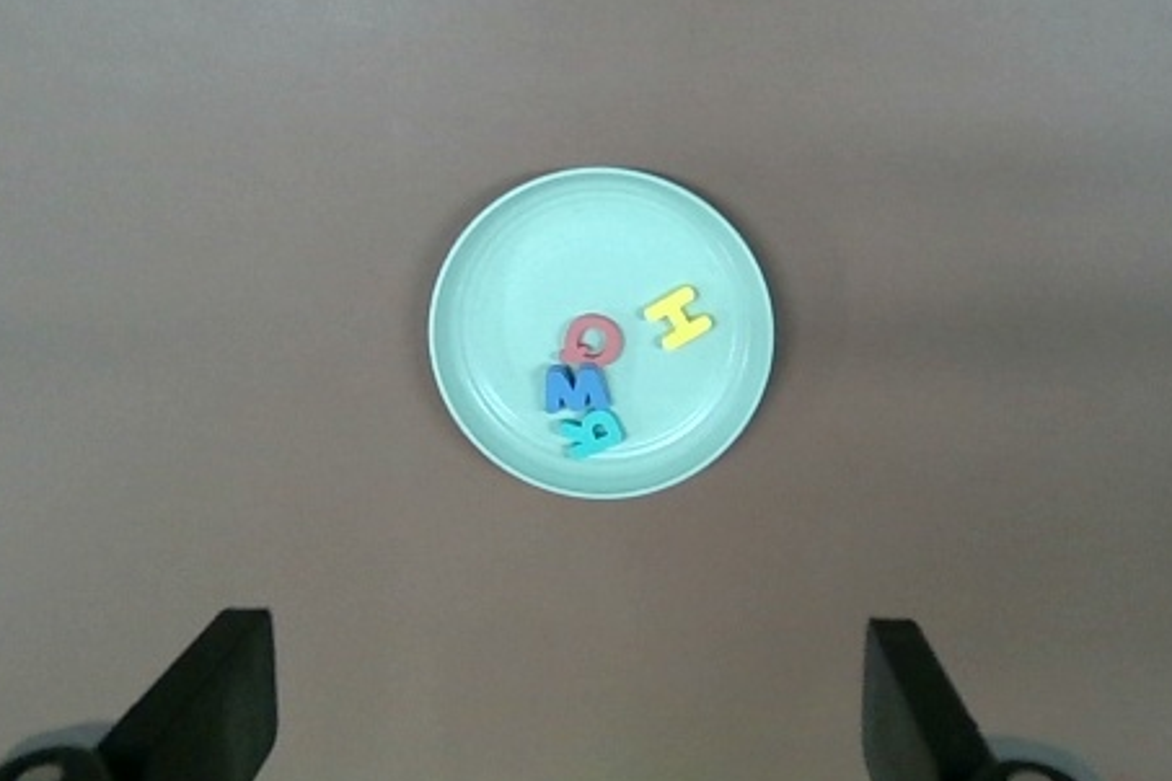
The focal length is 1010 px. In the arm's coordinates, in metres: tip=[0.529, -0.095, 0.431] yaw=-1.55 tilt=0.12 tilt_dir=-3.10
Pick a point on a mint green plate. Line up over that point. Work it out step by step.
Mint green plate: at (578, 241)
Spot straight below the gripper: (614, 244)
Error right in the picture: about -0.021 m
Error up in the picture: about 0.002 m
Picture right, in the arm's axes = (cos(yaw), sin(yaw)) = (cos(-1.55), sin(-1.55)) = (0.021, -1.000)
Picture up, in the arm's axes = (-sin(yaw), cos(yaw)) = (1.000, 0.021)
Move = error right * picture right + error up * picture up = -0.021 * (0.021, -1.000) + 0.002 * (1.000, 0.021) = (0.002, 0.021) m
Goal = tip + move = (0.529, -0.095) + (0.002, 0.021) = (0.531, -0.074) m
Length of the move = sqrt(0.002^2 + 0.021^2) = 0.021 m
Lined up before the move (within 0.02 m)? 0.021 >= 0.02, so no
